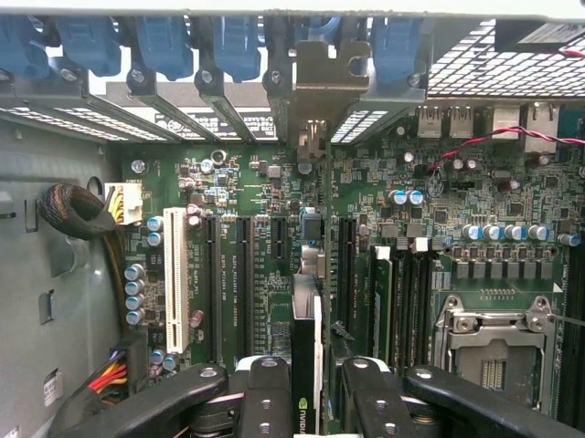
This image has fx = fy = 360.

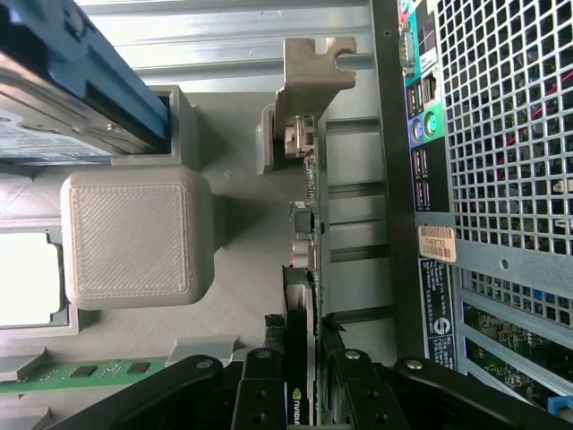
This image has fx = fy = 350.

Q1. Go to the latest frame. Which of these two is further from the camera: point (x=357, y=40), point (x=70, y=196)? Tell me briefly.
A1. Point (x=357, y=40), I'd say.

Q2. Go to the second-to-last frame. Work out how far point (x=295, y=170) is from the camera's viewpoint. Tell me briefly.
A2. Maybe 217 millimeters.

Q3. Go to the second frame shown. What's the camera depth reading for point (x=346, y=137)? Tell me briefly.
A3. 222 millimeters, roughly.

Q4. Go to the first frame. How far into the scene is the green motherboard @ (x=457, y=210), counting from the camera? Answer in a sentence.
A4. Its depth is about 218 millimeters.

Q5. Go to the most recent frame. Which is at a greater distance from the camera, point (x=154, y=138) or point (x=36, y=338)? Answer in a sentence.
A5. Point (x=36, y=338) is farther.

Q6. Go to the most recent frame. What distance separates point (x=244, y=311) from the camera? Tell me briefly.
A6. Approximately 215 millimeters.

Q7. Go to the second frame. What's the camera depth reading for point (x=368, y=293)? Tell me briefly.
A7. About 224 millimeters from the camera.

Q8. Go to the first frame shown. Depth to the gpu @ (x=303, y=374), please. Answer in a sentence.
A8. The gpu @ (x=303, y=374) sits about 119 millimeters away.

